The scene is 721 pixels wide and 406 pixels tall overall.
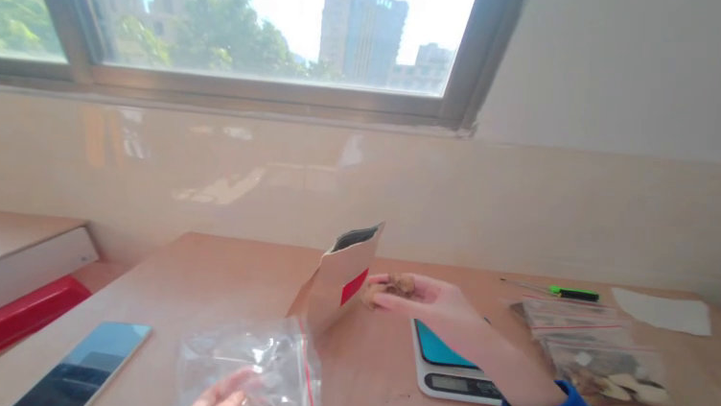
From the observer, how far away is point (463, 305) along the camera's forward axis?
27.8 cm

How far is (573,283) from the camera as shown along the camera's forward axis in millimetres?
697

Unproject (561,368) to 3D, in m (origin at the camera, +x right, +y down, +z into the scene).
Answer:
(0.282, 0.313, 0.410)

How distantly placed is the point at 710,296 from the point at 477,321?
2.545 feet

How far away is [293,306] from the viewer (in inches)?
16.57

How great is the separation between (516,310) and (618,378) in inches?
6.97

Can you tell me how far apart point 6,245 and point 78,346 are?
0.488m

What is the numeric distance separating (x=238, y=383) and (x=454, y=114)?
2.041ft

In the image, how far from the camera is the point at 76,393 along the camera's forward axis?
11.62 inches

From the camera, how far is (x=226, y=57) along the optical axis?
3405 millimetres

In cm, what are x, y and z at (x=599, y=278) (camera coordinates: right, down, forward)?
(54.5, 23.6, 71.3)

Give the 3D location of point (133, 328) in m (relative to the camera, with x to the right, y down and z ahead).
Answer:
(-0.343, 0.251, 0.408)

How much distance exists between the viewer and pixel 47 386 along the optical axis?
300 millimetres

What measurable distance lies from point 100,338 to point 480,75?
79.5cm

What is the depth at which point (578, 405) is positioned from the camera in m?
0.220

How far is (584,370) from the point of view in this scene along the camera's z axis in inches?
16.24

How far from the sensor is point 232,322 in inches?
17.35
